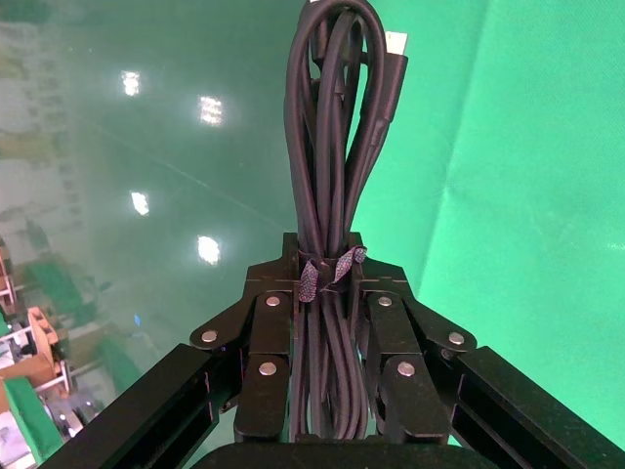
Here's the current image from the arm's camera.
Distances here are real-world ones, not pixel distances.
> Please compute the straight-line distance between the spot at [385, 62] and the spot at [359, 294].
7.2 centimeters
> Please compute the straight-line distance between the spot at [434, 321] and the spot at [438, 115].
26.2 centimeters
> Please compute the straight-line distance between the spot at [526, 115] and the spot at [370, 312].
25.1 centimeters
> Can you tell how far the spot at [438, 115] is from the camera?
34.1 centimeters
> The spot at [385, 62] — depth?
13.1 centimeters
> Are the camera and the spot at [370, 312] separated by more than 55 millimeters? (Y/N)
Y
